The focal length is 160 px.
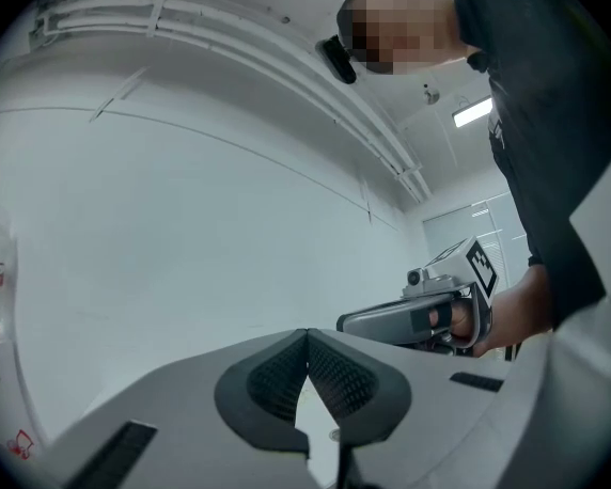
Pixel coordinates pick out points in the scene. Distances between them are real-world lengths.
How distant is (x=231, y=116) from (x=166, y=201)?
2.569 feet

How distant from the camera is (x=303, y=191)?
1.141m

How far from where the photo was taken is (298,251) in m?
0.981

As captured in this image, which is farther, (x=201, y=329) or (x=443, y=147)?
(x=443, y=147)

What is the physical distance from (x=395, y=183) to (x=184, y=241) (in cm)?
315.1

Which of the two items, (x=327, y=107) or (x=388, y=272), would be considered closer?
(x=327, y=107)

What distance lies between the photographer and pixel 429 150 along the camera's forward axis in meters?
2.117

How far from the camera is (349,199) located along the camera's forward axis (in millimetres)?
1502

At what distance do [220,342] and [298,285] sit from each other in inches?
19.81

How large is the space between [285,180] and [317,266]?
0.617 m

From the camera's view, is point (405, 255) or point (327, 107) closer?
point (327, 107)

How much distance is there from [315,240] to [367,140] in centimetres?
118.1

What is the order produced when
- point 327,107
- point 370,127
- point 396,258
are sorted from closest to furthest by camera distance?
point 327,107
point 370,127
point 396,258

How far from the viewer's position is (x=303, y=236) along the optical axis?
3.394ft

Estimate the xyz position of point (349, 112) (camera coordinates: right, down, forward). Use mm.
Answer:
(368, -1121, 1134)

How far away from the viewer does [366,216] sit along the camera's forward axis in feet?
5.354

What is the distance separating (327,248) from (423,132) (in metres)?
2.501

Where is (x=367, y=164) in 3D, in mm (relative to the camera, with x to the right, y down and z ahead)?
(873, -1132, 2078)

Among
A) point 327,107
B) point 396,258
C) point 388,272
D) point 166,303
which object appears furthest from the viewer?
point 396,258

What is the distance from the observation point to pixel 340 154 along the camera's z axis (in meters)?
1.672

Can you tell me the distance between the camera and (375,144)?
1.415 metres

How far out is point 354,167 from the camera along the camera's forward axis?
1.782 metres

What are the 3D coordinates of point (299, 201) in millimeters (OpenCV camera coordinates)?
(-41, -299, 1093)
